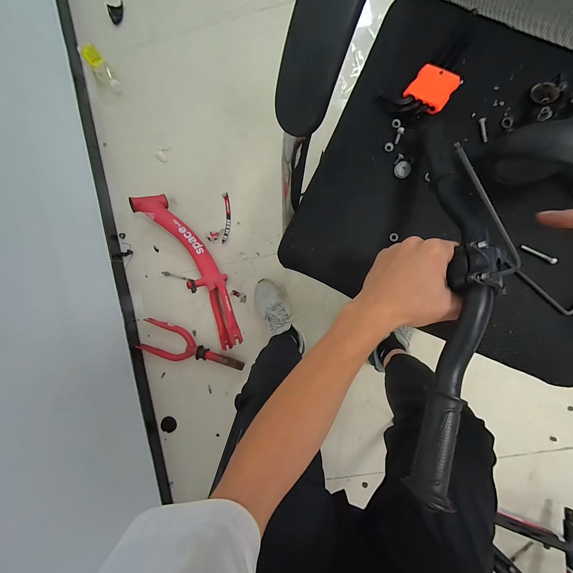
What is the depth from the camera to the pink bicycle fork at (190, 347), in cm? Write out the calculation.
Edge pixels: (135, 345), (244, 365)
Actual size across the line of sight ≈ 38.3 cm
Size in the image = sqrt((244 - 135)^2 + (365 - 345)^2) = 111 px
Focal length ≈ 240 px
Depth = focal length * actual size / size in the image = 240 * 38.3 / 111 = 82.8 cm
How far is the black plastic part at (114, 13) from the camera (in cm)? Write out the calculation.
Edge pixels: (119, 0), (119, 25)
Actual size across the line of sight ≈ 8.7 cm
Size in the image = 25 - 0 = 25 px
Depth = focal length * actual size / size in the image = 240 * 8.7 / 25 = 83.5 cm
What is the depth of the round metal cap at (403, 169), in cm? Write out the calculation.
Edge pixels: (402, 160), (402, 179)
Actual size across the line of sight ≈ 2.7 cm
Size in the image = 179 - 160 = 19 px
Depth = focal length * actual size / size in the image = 240 * 2.7 / 19 = 34.1 cm
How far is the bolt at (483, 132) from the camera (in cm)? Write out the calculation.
Edge pixels: (481, 117), (484, 143)
Actual size across the line of sight ≈ 3.7 cm
Size in the image = sqrt((484 - 481)^2 + (143 - 117)^2) = 26 px
Depth = focal length * actual size / size in the image = 240 * 3.7 / 26 = 34.2 cm
